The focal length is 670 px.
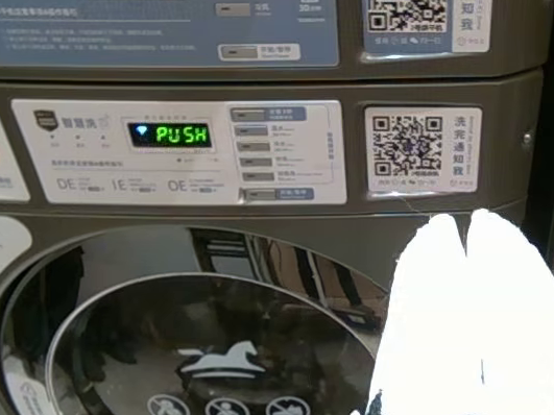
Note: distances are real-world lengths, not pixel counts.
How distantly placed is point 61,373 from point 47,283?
0.476ft

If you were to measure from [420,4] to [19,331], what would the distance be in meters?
0.573

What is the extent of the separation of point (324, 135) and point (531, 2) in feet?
0.658

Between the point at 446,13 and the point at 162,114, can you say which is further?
the point at 162,114

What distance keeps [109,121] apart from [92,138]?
2.5 centimetres

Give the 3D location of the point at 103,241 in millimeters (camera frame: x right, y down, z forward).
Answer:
(-165, 35, 712)

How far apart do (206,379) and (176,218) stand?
0.799ft

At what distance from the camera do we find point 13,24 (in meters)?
0.587

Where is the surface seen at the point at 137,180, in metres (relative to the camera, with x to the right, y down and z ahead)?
(-0.121, -0.023, 0.653)

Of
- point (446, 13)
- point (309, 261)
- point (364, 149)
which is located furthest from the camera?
point (309, 261)

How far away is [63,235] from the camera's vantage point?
27.91 inches

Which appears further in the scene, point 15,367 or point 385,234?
point 15,367

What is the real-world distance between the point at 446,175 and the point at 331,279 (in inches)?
6.66

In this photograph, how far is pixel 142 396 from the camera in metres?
0.860

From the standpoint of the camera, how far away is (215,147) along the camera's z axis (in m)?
0.620

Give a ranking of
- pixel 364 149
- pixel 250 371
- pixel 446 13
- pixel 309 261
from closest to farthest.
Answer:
pixel 446 13
pixel 364 149
pixel 309 261
pixel 250 371

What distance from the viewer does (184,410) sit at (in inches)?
33.79

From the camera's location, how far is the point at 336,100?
0.577m

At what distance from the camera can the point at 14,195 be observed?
2.271ft

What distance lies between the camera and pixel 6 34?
59.4 cm

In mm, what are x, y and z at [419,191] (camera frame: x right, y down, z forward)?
(132, -16, 620)

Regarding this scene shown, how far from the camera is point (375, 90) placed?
1.860 ft
